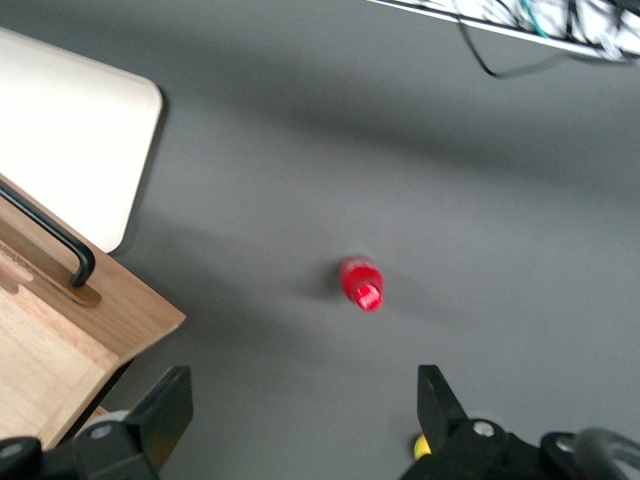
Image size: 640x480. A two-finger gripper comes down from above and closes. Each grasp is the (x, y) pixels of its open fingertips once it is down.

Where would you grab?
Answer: [[340, 277], [389, 304]]

